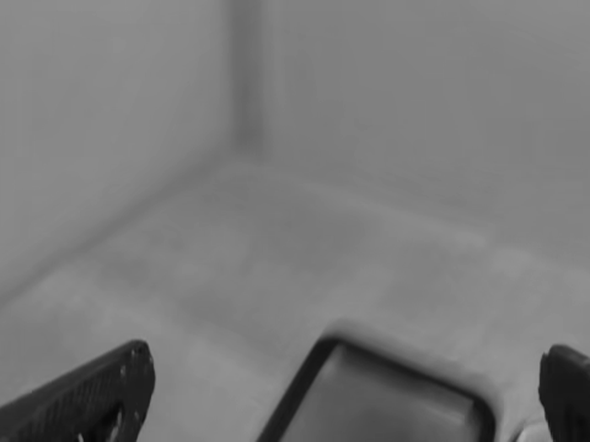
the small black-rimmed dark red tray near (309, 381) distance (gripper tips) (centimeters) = 35
